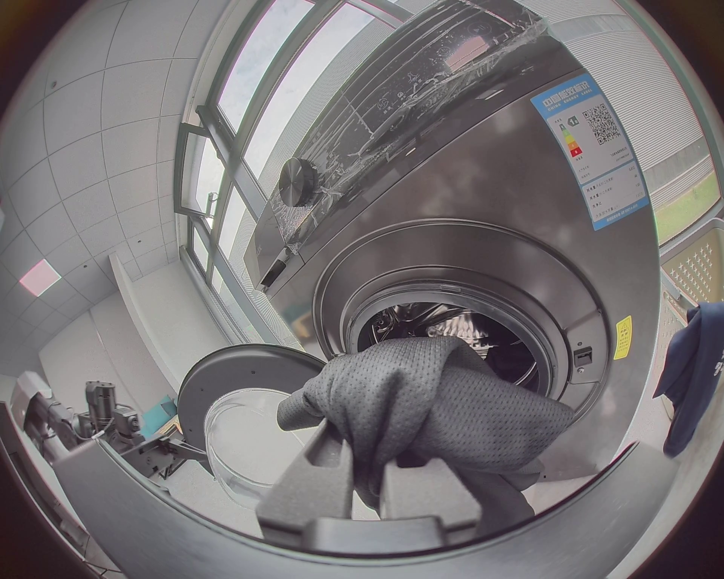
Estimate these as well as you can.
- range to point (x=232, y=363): 13 inches
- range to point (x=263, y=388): 13 inches
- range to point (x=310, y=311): 14 inches
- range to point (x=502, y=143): 4 inches
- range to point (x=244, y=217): 64 inches
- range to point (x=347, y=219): 8 inches
